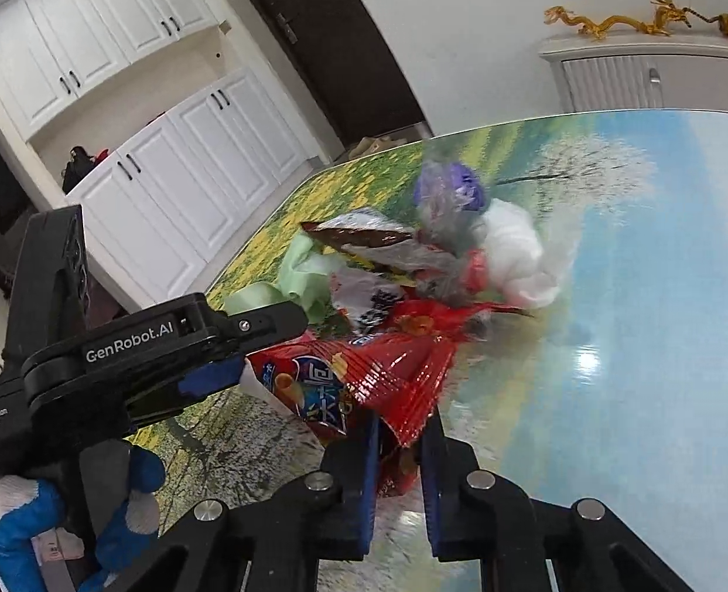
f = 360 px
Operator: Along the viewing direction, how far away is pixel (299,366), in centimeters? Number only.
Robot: 11.9
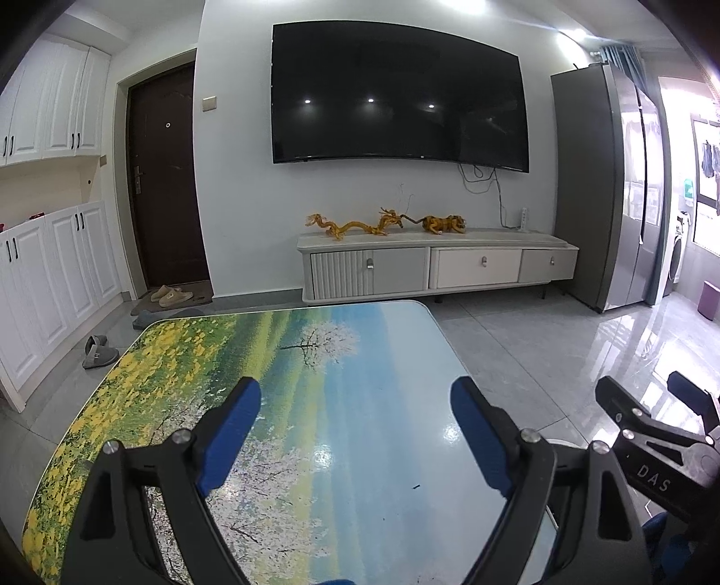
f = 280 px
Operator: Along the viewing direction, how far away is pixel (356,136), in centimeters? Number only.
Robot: 124.4
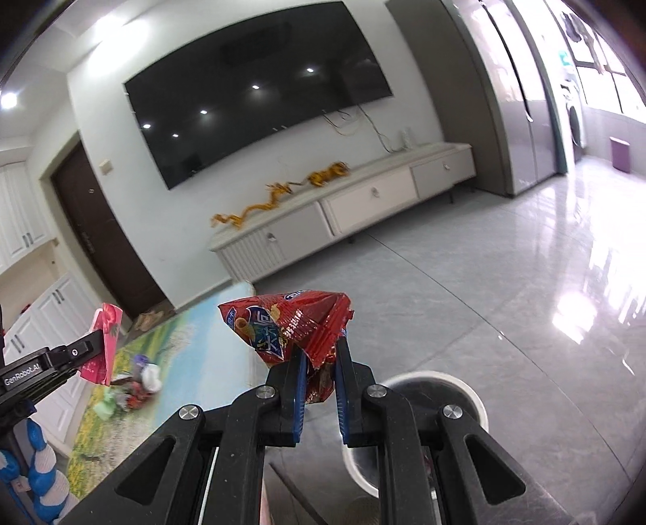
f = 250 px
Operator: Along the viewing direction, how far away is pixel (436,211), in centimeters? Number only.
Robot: 150.1
